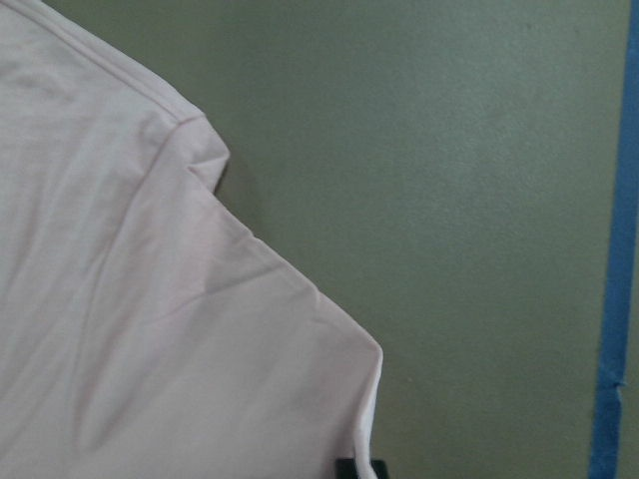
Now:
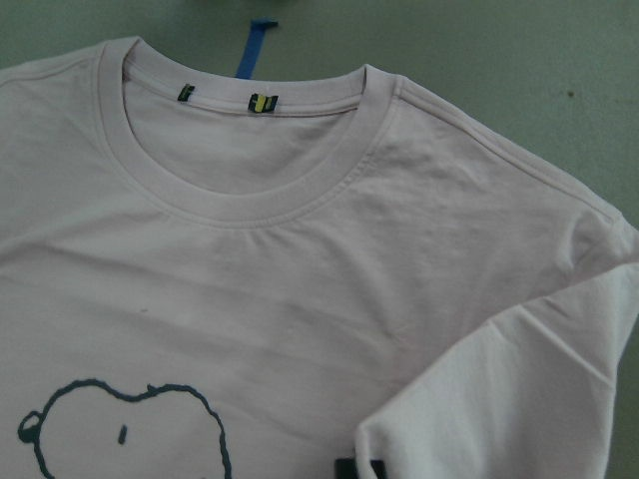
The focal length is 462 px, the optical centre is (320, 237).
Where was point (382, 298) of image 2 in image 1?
out of view
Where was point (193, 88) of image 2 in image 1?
out of view
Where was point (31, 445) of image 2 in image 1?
out of view
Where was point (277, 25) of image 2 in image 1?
out of view
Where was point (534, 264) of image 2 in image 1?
[108, 173]
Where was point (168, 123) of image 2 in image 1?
out of view
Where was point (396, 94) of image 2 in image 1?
out of view
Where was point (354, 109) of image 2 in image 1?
out of view
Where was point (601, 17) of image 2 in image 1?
out of view
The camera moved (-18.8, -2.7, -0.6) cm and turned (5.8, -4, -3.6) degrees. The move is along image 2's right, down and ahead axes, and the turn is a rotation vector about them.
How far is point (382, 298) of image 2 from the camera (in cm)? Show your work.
In image 1: out of view, so can't triangulate
Estimated depth: about 23.5 cm
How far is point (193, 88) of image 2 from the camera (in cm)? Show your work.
In image 1: out of view, so can't triangulate
Estimated depth: about 28.7 cm
